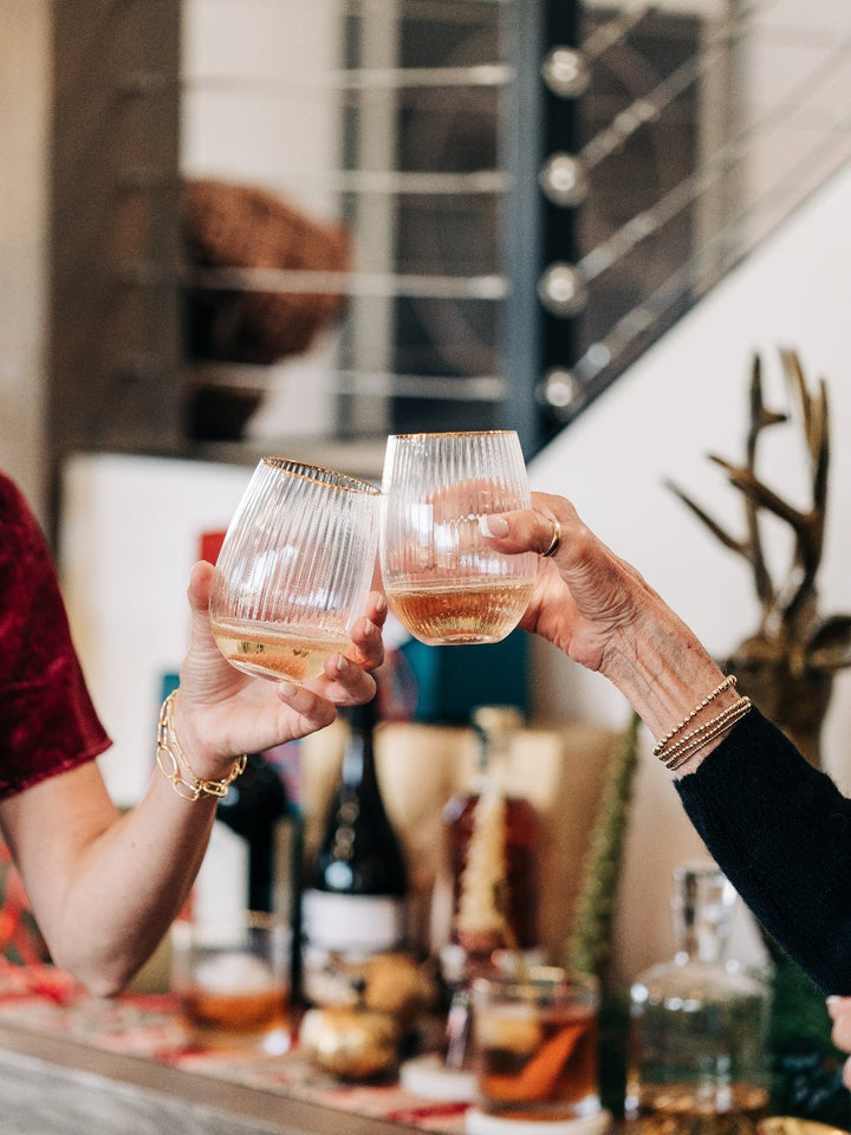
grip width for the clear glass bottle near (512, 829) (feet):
0.2
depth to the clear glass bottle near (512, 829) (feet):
5.7
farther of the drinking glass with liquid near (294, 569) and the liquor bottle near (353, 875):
liquor bottle
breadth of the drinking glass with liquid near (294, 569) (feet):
0.3
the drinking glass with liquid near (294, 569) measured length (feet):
0.4
